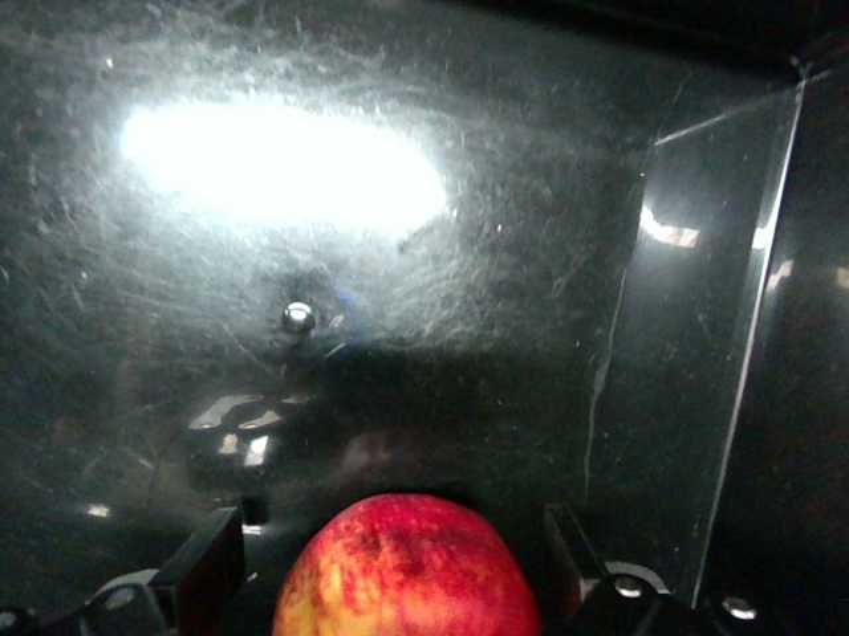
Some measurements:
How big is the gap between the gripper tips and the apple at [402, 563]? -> ~4.4 centimeters
